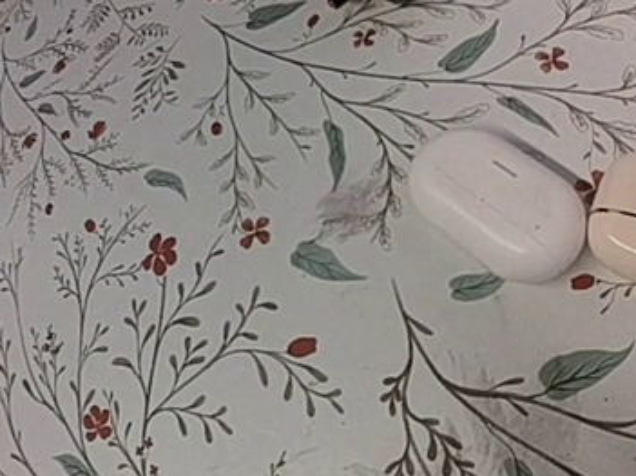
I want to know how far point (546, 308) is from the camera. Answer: 0.193 meters.
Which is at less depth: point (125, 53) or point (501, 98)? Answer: Point (501, 98).
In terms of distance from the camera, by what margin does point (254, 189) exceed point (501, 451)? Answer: 0.079 meters.
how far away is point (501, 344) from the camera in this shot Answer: 0.194 meters.
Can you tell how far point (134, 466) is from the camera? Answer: 0.225 meters.
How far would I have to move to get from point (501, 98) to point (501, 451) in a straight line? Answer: 0.135 meters.
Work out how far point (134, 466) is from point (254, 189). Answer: 0.123 meters.
